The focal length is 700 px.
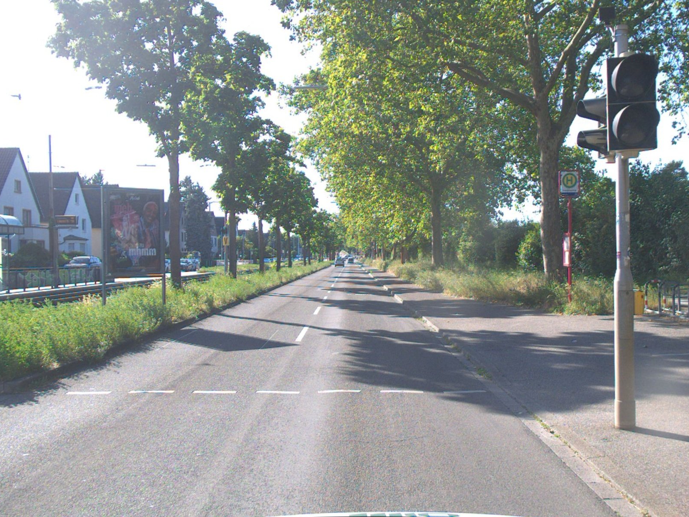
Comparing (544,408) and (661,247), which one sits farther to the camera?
(661,247)

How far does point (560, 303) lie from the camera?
17.2 m

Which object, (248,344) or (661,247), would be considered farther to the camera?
(661,247)

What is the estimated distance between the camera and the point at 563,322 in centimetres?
1401

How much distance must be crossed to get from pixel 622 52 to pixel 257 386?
5.20 meters

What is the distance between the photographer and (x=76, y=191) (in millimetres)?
78301

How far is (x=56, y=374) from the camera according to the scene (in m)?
8.71

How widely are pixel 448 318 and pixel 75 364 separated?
9.15 metres

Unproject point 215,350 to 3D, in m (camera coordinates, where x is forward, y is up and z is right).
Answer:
(11.51, -1.45, -2.11)

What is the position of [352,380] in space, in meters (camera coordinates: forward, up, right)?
(8.58, -1.43, 0.10)

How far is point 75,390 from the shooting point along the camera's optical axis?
8.21 m

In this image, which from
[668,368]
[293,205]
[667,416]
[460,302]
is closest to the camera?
[667,416]

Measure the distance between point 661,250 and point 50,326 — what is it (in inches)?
770

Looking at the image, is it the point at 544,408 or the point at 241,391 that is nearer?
the point at 544,408

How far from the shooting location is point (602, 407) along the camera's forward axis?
22.2 ft

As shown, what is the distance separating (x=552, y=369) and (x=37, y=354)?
21.3 ft

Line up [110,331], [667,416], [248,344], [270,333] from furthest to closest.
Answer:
[270,333]
[248,344]
[110,331]
[667,416]

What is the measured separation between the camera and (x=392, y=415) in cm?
681

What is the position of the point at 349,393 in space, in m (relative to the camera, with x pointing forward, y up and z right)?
(7.74, -1.43, 0.06)

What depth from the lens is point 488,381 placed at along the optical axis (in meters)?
8.55

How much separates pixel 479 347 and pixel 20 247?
62563 mm

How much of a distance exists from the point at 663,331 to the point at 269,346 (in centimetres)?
681

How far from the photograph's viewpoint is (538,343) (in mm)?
11259
